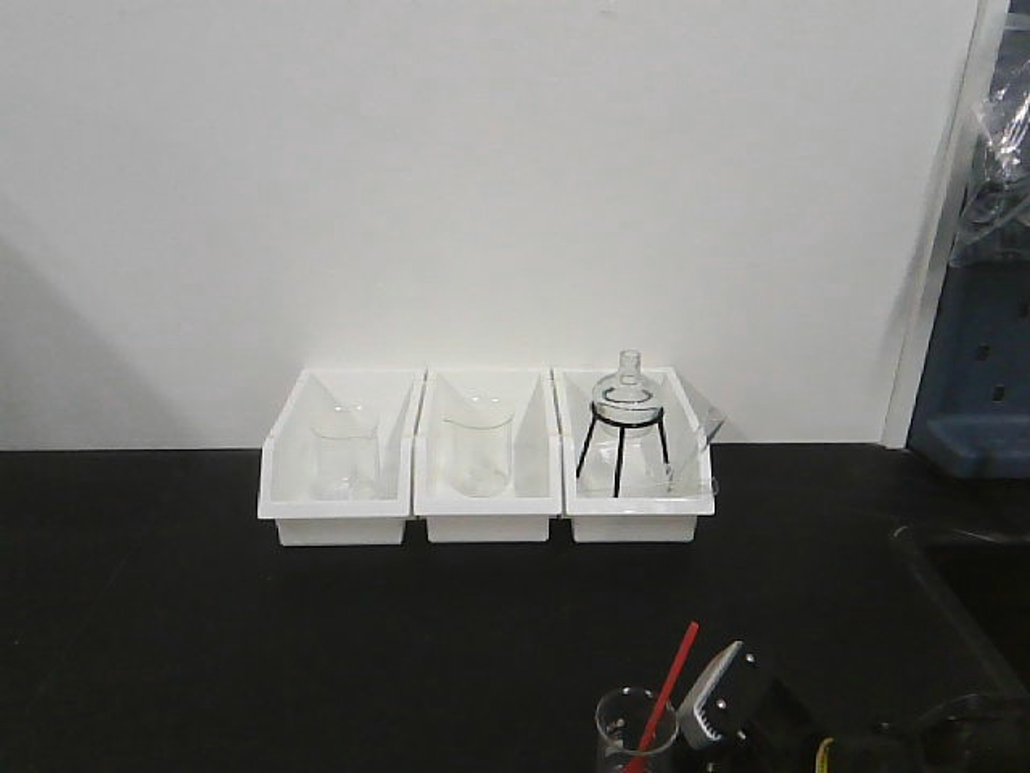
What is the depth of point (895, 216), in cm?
94.1
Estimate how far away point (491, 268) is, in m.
0.95
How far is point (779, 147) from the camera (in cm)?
90.6
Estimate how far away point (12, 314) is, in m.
0.96
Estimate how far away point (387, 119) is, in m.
0.88
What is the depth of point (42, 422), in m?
1.02
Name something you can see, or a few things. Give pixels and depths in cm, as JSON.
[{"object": "clear plastic bag", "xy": [992, 227], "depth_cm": 84.3}, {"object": "blue plastic crate", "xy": [971, 417], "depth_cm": 101.1}, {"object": "clear glass funnel", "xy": [691, 425], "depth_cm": 88.2}, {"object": "glass flask on tripod", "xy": [626, 405], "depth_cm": 88.8}]
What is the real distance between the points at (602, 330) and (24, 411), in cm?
74.1
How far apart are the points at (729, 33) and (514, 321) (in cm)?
40.1
